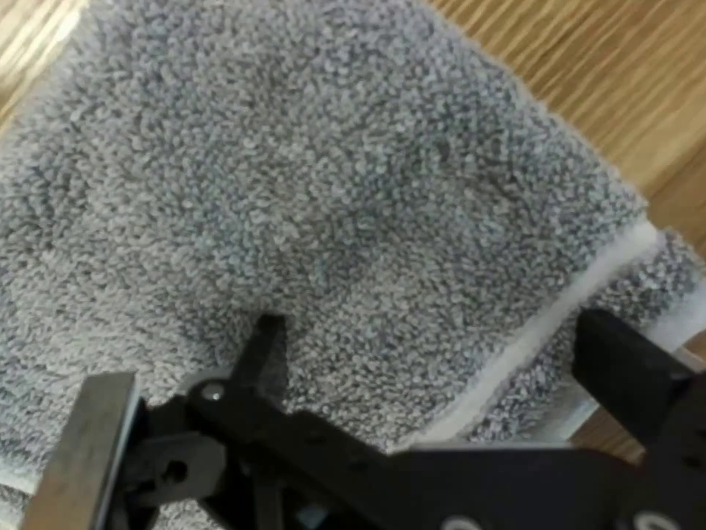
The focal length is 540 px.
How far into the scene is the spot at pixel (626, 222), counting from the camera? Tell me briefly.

It's roughly 0.15 metres from the lens.

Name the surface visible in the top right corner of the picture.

It is a wooden surface with a light brown grain.

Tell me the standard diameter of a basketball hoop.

18 inches (about 46 cm)

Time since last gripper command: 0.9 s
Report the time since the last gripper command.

0.9 s

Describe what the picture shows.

A grey towel with pale edges lies folded on a wooden surface, with a black robot gripper above it at the bottom of the view.

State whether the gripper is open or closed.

The gripper is open.

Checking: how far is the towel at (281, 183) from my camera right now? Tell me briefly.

It's about 0.14 metres away.

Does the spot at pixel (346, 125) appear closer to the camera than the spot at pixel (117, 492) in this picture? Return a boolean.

False

